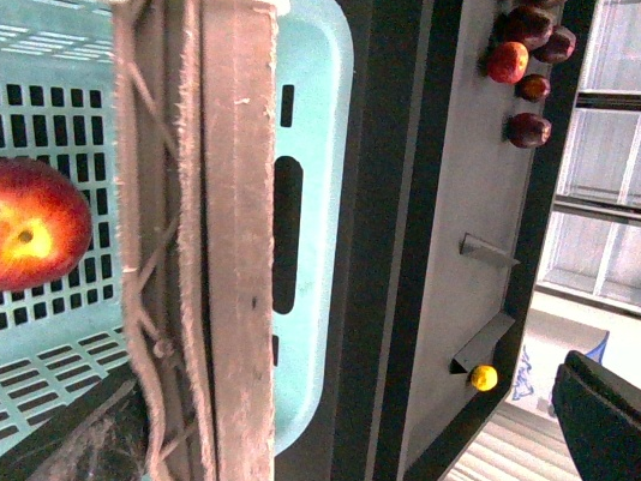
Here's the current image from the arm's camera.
**Point to a handle.**
(226,270)

**what is distance of point (179,372) to the camera
Use millimetres. Number only.**
86

**How far into the scene is point (85,420), counting from the camera in millimetres? Number only.**
73

**Depth reading at the apple in millimetres? Number only.**
255

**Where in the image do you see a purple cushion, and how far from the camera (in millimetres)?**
No purple cushion in view.

